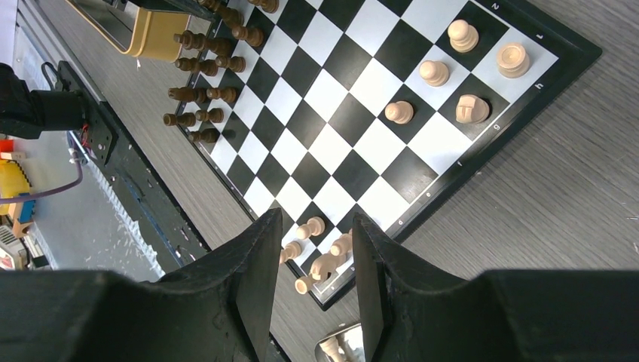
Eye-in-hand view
Q: Is the dark brown pawn @ (252,34) positioned less than 10 cm from the arm's fingertips? Write 1 for yes and 0 for no.
A: 0
Q: Quick sanity check: is the board @ (311,156) closer than 6.6 cm to the end effector tips? Write 1 for yes and 0 for no.
A: 0
